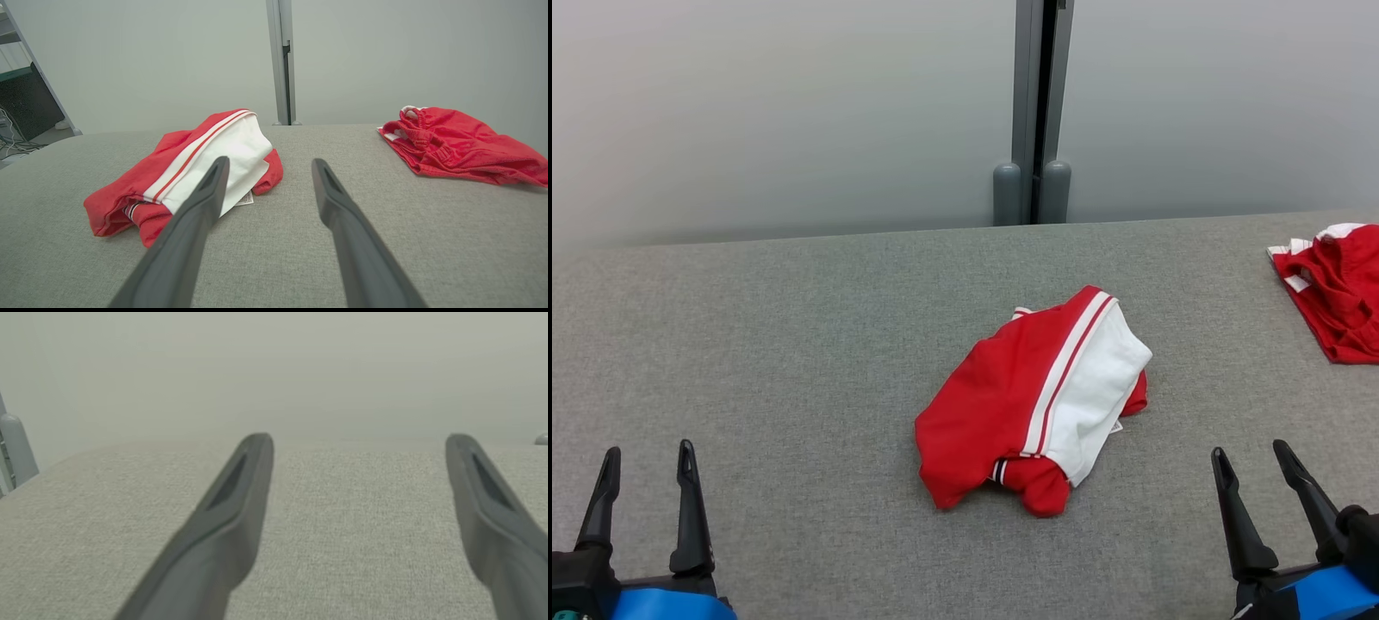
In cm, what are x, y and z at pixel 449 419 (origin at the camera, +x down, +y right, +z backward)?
(-7.2, 28.3, -69.4)

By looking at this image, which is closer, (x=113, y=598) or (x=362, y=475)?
(x=113, y=598)

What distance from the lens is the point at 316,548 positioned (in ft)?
1.020

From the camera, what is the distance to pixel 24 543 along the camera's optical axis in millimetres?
374

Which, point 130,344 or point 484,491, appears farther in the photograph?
point 130,344

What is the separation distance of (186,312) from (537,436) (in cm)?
59.2

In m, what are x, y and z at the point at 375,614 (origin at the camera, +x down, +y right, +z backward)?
(0.083, 0.057, -0.257)

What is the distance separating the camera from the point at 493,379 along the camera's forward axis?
641mm

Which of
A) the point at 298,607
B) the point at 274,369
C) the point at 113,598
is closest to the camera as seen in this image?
the point at 298,607

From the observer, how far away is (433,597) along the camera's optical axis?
257 mm

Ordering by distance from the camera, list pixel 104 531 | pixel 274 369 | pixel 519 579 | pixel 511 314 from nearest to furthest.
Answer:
pixel 519 579
pixel 104 531
pixel 511 314
pixel 274 369

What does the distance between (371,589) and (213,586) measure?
212mm

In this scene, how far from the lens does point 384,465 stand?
0.401 meters

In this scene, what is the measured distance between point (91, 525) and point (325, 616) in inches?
8.00

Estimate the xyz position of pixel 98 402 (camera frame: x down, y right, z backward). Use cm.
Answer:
(-11.3, -29.8, -85.6)

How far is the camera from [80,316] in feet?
2.556

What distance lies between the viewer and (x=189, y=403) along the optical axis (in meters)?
0.808

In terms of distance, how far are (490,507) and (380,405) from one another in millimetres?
661

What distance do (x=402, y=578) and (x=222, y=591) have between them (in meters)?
0.217

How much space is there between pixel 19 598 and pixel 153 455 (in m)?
0.196

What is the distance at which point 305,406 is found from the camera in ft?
2.466

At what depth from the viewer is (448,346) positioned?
2.086ft

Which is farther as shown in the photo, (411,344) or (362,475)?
(411,344)
